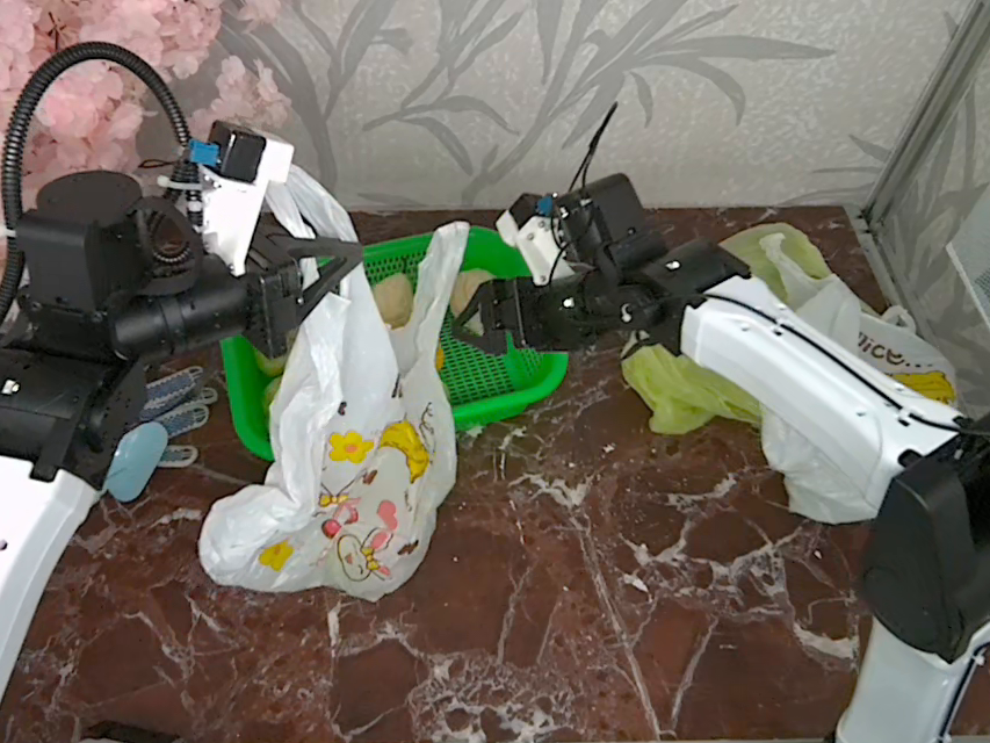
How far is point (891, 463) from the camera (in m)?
0.492
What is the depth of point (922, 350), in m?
0.967
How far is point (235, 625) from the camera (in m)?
0.865
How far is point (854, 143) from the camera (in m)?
1.188
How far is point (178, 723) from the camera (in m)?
0.809
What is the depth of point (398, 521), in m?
0.807
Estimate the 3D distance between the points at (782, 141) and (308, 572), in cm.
86.4
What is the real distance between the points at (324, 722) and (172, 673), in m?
0.159
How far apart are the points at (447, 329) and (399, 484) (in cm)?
17.1
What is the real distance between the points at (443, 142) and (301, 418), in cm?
62.0
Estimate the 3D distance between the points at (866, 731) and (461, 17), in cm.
82.6
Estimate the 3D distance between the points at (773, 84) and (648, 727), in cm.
78.9
